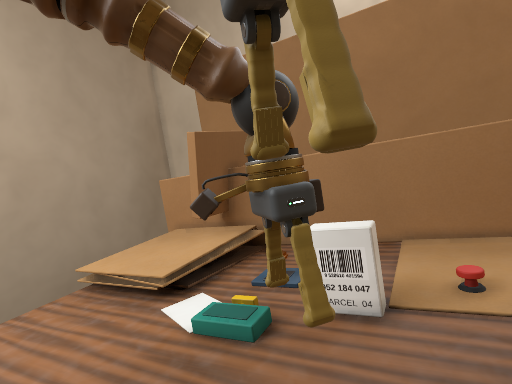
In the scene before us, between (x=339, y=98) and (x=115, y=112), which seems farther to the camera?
(x=115, y=112)

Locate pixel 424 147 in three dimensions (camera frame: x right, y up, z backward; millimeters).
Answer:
(521, 138, -957)

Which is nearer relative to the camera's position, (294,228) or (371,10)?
(294,228)

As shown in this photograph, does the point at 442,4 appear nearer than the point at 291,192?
No

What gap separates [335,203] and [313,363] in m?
0.691

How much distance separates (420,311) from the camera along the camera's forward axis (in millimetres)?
591

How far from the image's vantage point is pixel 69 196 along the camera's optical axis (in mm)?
1895

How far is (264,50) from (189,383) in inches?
19.70

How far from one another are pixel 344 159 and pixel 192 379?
2.692ft

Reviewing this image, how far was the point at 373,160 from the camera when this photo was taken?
103.2 cm

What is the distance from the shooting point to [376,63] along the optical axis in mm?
1619

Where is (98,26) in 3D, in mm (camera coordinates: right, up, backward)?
(-144, 151, -282)

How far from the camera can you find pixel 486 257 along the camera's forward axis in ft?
2.526

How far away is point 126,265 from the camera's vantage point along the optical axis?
101.8 cm

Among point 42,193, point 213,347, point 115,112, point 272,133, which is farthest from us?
point 115,112

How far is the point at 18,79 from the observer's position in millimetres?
1720

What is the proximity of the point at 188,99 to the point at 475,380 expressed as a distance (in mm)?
2425

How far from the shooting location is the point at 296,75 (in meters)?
1.828

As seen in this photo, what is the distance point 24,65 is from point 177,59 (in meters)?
2.010

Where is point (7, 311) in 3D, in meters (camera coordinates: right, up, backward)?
(-1.258, -0.605, -1.564)

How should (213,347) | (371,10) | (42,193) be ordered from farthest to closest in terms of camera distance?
1. (42,193)
2. (371,10)
3. (213,347)

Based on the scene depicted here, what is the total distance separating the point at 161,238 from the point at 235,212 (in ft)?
1.127

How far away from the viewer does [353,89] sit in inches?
5.31
